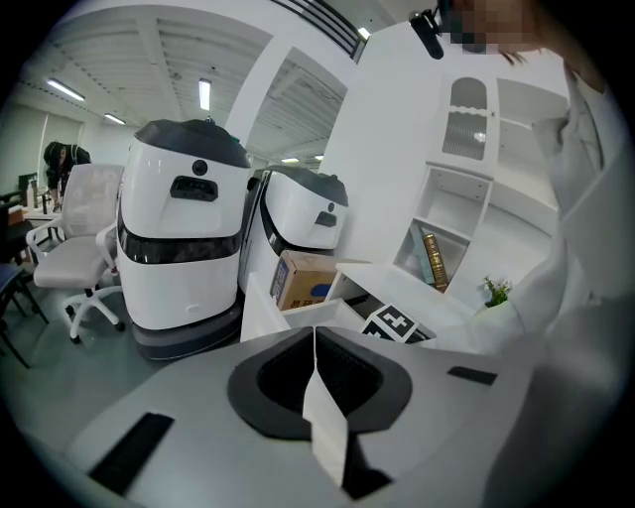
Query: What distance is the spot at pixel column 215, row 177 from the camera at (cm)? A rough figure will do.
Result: About 44 centimetres
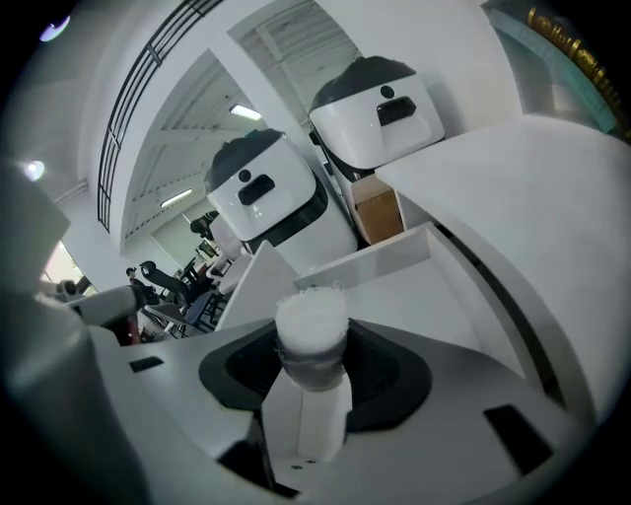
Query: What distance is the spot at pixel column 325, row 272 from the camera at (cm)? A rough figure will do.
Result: About 30 centimetres
